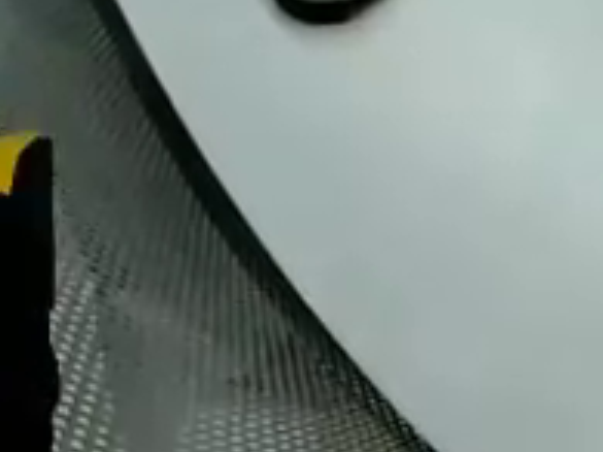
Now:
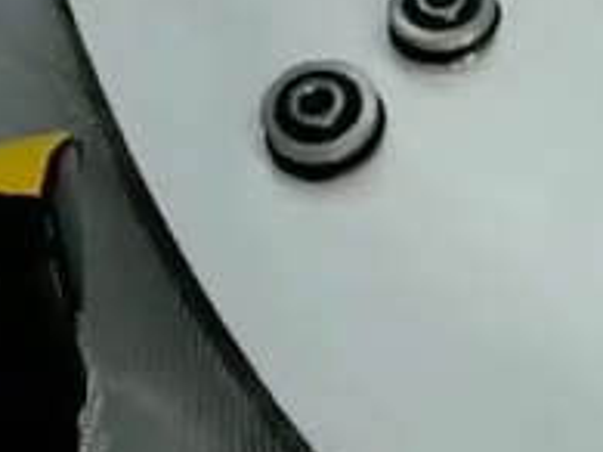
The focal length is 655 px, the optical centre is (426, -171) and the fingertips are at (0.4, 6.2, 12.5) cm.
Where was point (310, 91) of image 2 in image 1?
out of view
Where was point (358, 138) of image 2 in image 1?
out of view
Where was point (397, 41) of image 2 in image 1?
out of view
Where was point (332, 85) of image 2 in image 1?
out of view
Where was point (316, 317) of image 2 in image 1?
[331, 182]
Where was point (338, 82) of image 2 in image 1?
out of view
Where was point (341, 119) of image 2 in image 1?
out of view
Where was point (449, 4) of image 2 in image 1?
out of view
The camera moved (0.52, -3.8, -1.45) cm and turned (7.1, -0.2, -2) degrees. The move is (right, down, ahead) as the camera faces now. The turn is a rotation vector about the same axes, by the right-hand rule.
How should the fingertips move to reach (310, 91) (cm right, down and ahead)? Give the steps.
Match in image 1: out of view, so can't triangulate
Depth: about 21.7 cm
Right of the camera: about -4.1 cm
Down from the camera: about 9.3 cm
From the fingertips = (right, down, depth) - fingertips = (-4.1, 9.3, 21.7) - (0.4, 6.2, 12.5) = (-4.5, 3.1, 9.2) cm
Is that point where the fingertips would close? no
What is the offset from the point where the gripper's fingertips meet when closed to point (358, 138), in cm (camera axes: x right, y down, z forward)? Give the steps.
Match in image 1: out of view, so can't triangulate
Depth: about 20.1 cm
Right of the camera: about -2.3 cm
Down from the camera: about 10.3 cm
From the fingertips = (right, down, depth) - fingertips = (-2.3, 10.3, 20.1) - (0.4, 6.2, 12.5) = (-2.7, 4.1, 7.6) cm
Is that point where the fingertips would close? no
